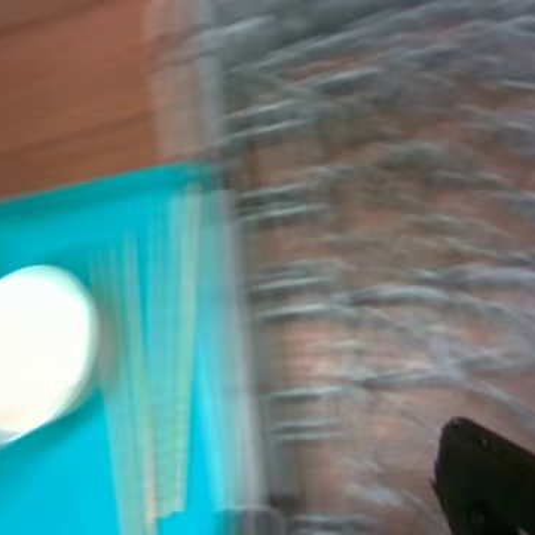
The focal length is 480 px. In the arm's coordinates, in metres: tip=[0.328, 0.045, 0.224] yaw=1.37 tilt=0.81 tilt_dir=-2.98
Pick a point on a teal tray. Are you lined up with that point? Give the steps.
Teal tray: pixel (48, 492)
Where the gripper would land if lowered straight down: (334, 431)
Offset right in the image ≈ -0.214 m
Offset up in the image ≈ -0.048 m
Image right, in the arm's axes = (cos(yaw), sin(yaw)) = (cos(1.37), sin(1.37)) = (0.199, 0.980)
Image up, in the arm's axes = (-sin(yaw), cos(yaw)) = (-0.980, 0.199)
Move = offset right · image right + offset up · image up = -0.214 · (0.199, 0.980) + (-0.048) · (-0.980, 0.199) = (0.004, -0.219) m
Target = tip + move = (0.328, 0.045) + (0.004, -0.219) = (0.332, -0.174) m
Distance to move = √(0.004² + (-0.219)²) = 0.219 m
Lined up (within 0.02 m)? 0.219 ≥ 0.02, so no
